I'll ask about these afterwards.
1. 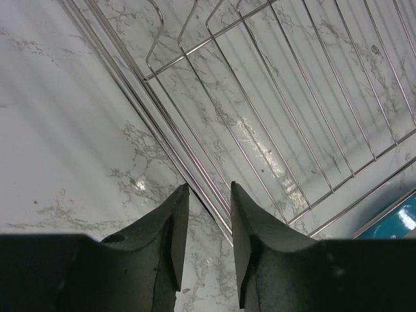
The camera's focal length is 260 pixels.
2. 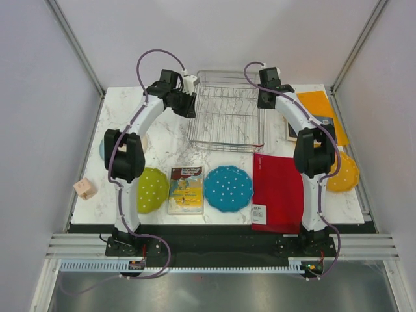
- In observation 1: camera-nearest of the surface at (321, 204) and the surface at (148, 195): the surface at (148, 195)
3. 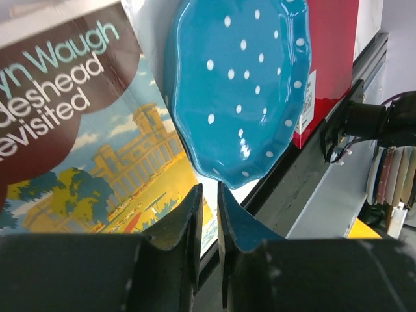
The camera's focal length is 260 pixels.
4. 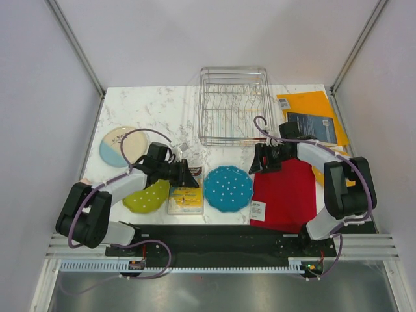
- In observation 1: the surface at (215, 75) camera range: 10 inches
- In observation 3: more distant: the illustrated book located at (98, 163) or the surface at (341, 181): the surface at (341, 181)
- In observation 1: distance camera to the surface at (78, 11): 9 inches
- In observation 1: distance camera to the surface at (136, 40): 9 inches
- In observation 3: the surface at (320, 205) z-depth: 21 inches
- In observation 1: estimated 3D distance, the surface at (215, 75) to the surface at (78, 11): 5 inches
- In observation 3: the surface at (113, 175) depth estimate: 5 inches
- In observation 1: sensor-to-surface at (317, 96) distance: 11 inches
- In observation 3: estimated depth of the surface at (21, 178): 4 inches
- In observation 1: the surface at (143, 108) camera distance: 10 inches
